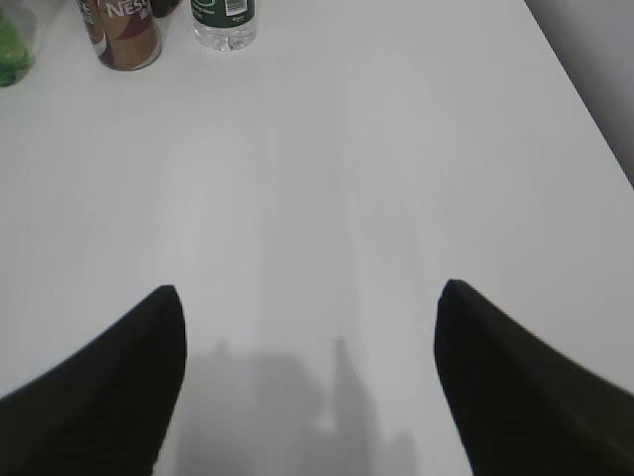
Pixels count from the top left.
Question: In terms of distance to the camera, which is greater: pixel (489, 448) or pixel (126, 58)?
Answer: pixel (126, 58)

Question: Check whether the distance from the camera to pixel (84, 369) exceeds 0.2 m. Write 1 for yes and 0 for no.
Answer: 0

Question: What's the range from the camera to pixel (572, 147)? Answer in m.
Answer: 0.403

Question: How far from pixel (306, 226) is pixel (489, 448)? Answer in m.
Answer: 0.261

Question: Between pixel (413, 407) and pixel (126, 58), how far is it? Answer in m.
Answer: 0.353

Question: Pixel (306, 226) is how far from the camera? Answer in m.
Answer: 0.347

